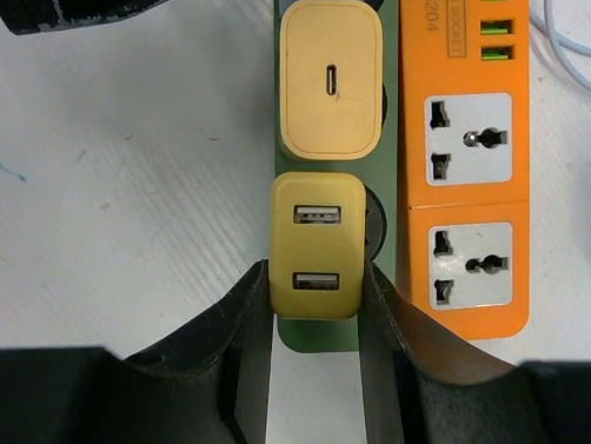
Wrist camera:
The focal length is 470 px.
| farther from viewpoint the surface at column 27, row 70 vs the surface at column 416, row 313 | the surface at column 27, row 70 |
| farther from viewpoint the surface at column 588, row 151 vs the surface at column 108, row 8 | the surface at column 588, row 151 |
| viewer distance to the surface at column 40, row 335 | 21 centimetres |
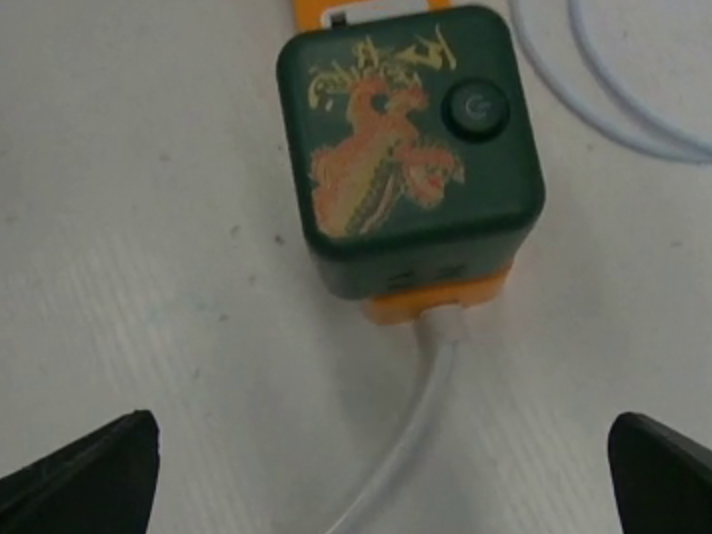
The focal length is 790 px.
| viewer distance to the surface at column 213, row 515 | 25 centimetres |
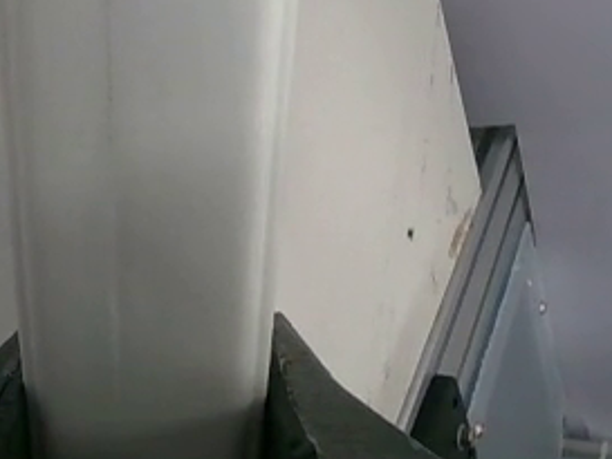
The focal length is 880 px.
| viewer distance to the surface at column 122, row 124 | 8 centimetres |
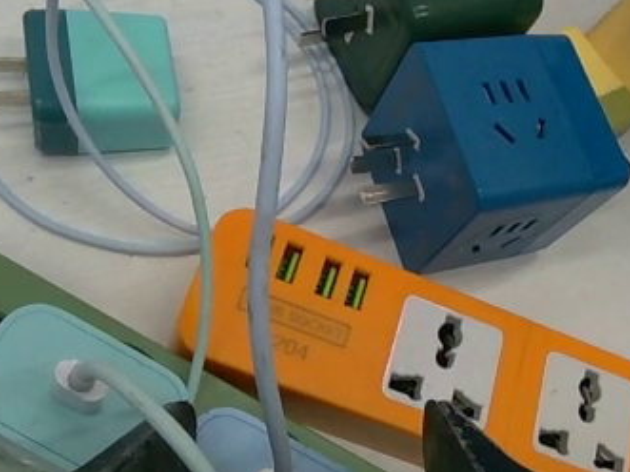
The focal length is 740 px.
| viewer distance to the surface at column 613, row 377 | 23 centimetres |
